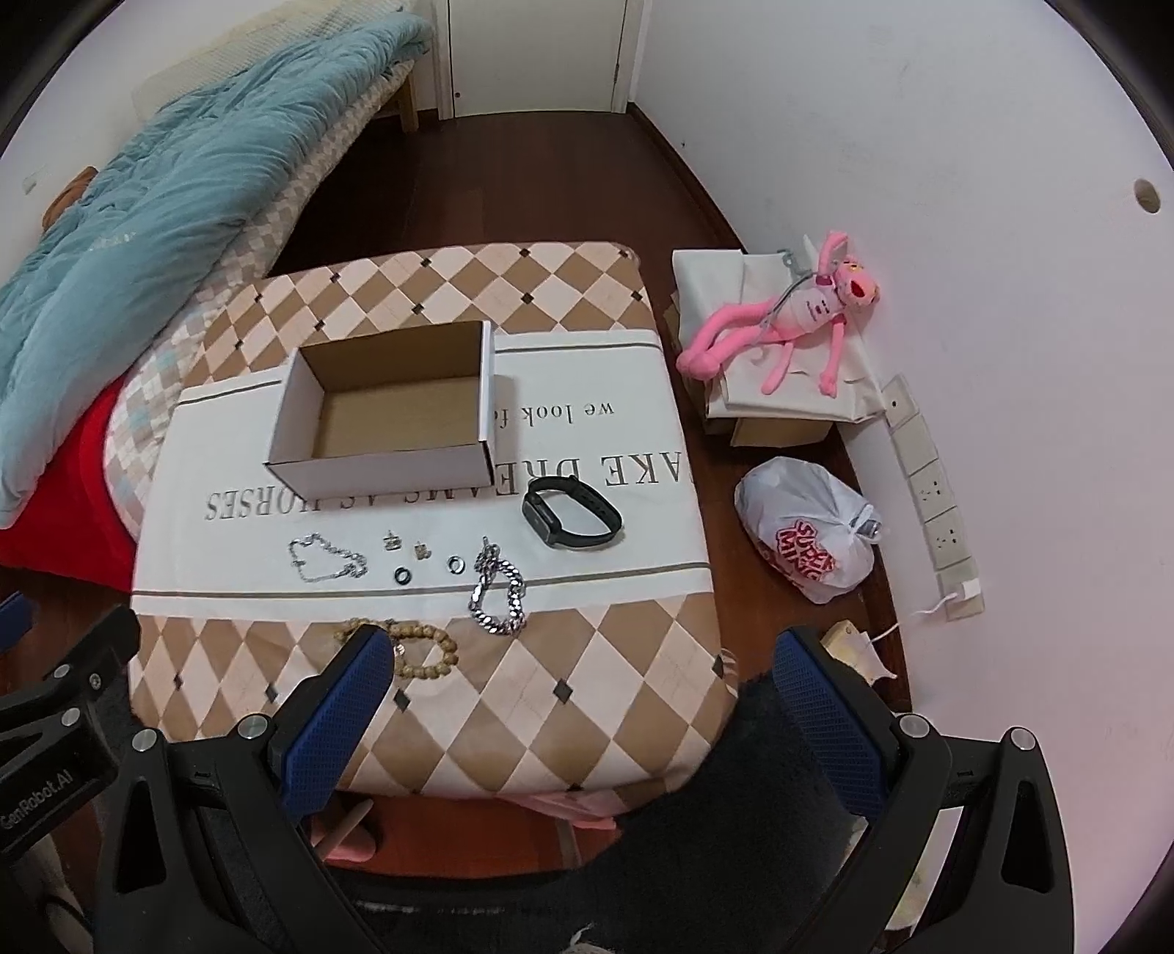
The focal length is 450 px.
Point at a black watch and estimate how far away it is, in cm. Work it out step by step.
Location: (536, 511)
Endpoints: (571, 476), (571, 548)
Apparent size = 548 - 476 = 72 px
Actual size ~ 5.7 cm
Distance = focal length * actual size / apparent size = 450 * 5.7 / 72 = 35.6 cm
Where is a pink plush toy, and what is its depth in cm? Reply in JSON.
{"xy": [841, 286], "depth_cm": 65.3}
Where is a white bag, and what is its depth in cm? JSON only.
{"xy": [808, 525], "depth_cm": 68.8}
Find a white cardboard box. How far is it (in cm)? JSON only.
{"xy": [389, 412], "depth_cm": 38.4}
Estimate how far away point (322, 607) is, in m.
0.313
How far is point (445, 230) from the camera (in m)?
1.166
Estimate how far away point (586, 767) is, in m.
0.287
